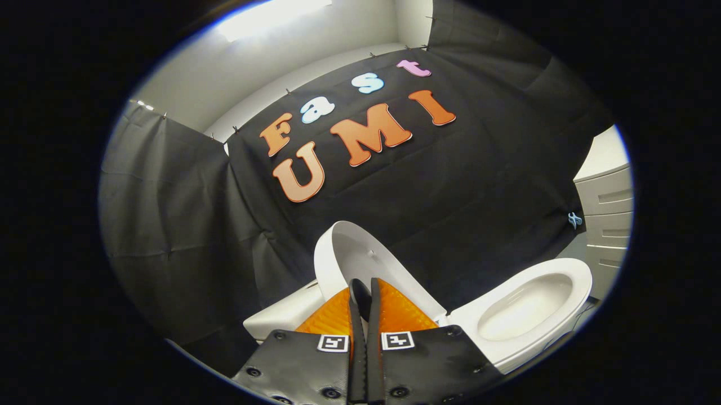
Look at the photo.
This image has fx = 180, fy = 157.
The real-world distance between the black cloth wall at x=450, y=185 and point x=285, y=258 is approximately 1.040 metres.
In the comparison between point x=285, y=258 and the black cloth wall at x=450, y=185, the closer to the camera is the black cloth wall at x=450, y=185.
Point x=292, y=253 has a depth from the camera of 1.019 metres.
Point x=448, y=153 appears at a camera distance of 0.846 metres.
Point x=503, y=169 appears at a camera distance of 0.777 metres.
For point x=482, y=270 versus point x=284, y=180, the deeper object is point x=284, y=180.
